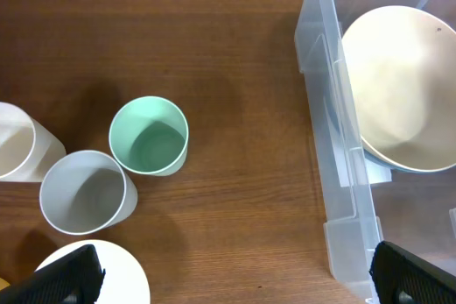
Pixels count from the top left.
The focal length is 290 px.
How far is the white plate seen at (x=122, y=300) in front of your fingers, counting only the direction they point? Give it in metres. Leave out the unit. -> 0.136
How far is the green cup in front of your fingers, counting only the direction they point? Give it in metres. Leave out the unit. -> 0.252
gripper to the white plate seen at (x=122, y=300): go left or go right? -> left
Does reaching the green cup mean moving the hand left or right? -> left
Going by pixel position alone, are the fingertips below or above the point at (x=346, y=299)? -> above
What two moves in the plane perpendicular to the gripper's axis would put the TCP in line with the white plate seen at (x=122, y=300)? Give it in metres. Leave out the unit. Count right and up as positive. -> -0.127, -0.201
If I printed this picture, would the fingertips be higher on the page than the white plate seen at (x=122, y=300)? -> yes
